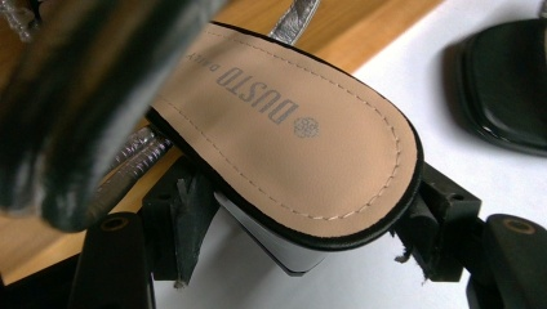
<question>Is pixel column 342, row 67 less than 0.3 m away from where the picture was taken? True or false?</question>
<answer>True.</answer>
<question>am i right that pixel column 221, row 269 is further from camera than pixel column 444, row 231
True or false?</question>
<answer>True.</answer>
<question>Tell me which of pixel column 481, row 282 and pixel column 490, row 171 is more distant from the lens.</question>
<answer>pixel column 490, row 171</answer>
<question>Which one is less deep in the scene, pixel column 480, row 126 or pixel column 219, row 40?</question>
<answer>pixel column 219, row 40</answer>
